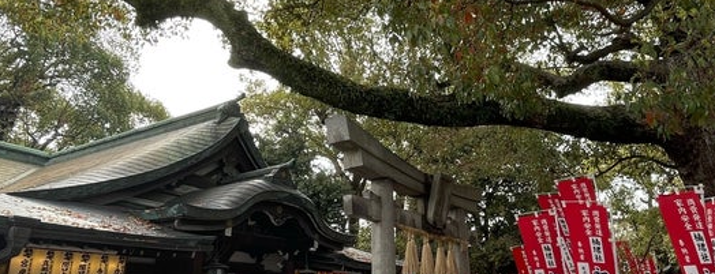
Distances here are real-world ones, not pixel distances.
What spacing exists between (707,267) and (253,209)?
6.56 metres

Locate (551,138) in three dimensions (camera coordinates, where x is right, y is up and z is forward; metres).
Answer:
(4.35, -0.03, 12.24)

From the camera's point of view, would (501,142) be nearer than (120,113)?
Yes

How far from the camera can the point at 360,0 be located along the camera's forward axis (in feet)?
31.5

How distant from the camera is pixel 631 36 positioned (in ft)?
22.7

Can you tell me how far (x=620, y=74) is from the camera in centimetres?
756

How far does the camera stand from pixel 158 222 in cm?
886

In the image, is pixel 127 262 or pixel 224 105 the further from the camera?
pixel 224 105

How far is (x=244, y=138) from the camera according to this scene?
12487 mm

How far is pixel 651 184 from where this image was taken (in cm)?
1697

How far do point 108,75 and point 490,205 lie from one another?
1816 centimetres

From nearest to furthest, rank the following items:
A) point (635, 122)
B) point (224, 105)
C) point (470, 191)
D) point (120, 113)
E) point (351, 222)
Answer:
point (635, 122) < point (470, 191) < point (224, 105) < point (351, 222) < point (120, 113)

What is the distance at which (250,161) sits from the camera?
1284 centimetres

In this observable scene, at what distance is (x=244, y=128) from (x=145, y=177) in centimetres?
283

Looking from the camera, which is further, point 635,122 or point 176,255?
point 176,255

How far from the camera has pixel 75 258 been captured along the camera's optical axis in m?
8.15

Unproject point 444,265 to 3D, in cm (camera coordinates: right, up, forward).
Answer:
(121, -178, 768)

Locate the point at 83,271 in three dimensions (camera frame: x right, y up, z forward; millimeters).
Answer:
(-3834, -1907, 8212)

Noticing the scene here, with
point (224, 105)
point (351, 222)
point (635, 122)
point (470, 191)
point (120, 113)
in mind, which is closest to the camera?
point (635, 122)

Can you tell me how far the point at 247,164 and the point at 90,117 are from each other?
54.1ft

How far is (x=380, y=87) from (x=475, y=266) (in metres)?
15.9

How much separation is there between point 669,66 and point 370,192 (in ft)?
10.9

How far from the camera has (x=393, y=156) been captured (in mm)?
6605
